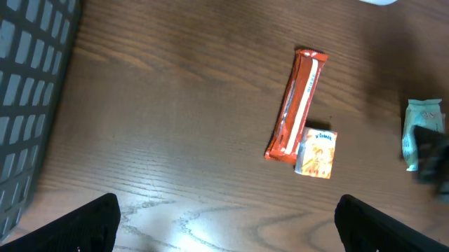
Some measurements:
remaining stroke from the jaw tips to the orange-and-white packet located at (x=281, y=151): 227 millimeters
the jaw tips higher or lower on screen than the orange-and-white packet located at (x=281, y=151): lower
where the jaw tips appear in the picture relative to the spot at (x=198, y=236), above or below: above
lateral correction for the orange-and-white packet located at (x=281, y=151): right
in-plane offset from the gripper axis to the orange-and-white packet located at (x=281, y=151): 86 millimeters to the right and 116 millimeters down
